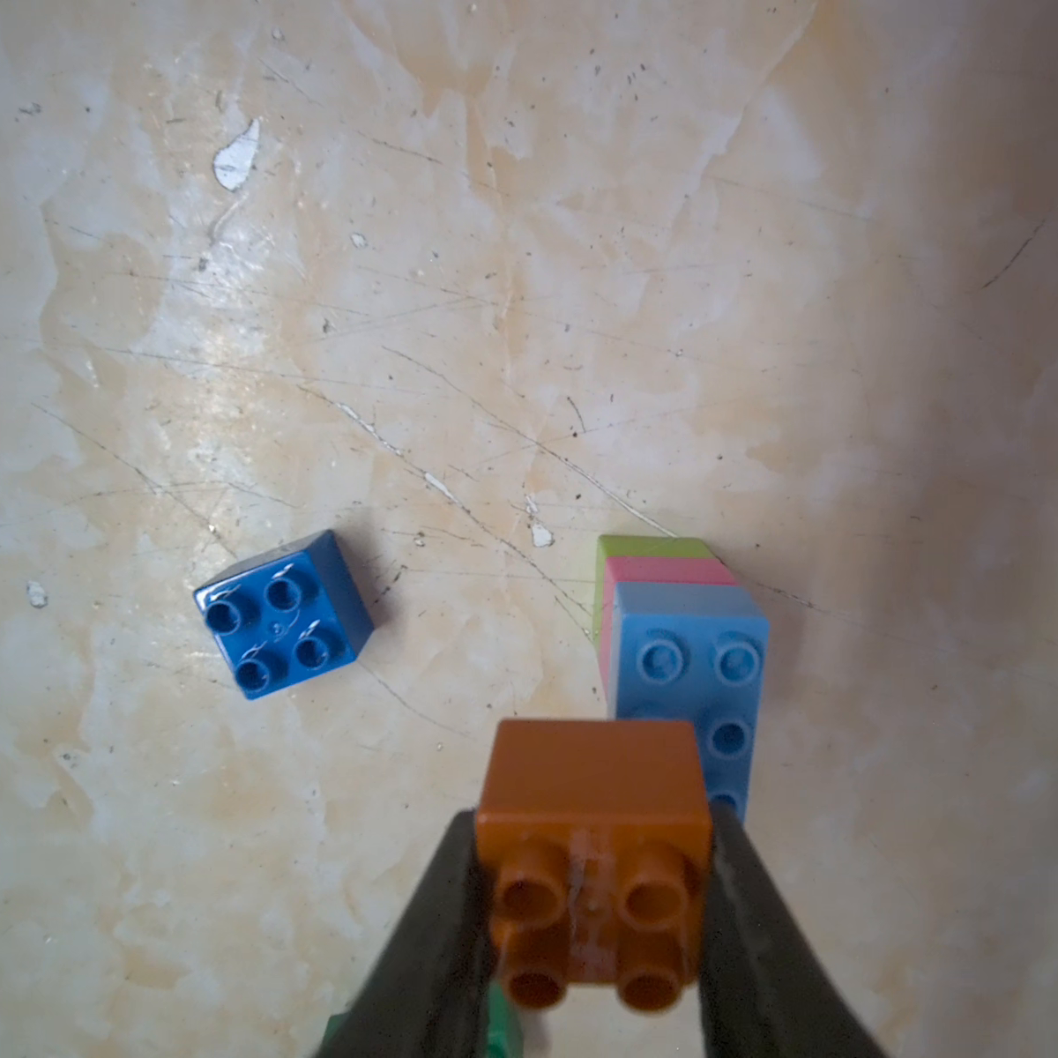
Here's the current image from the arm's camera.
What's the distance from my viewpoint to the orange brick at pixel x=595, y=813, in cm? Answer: 8 centimeters
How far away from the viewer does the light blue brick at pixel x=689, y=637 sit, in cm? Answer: 13 centimeters
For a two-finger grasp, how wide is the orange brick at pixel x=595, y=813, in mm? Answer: 32 millimeters
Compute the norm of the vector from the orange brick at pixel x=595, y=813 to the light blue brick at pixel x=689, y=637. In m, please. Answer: 0.05 meters
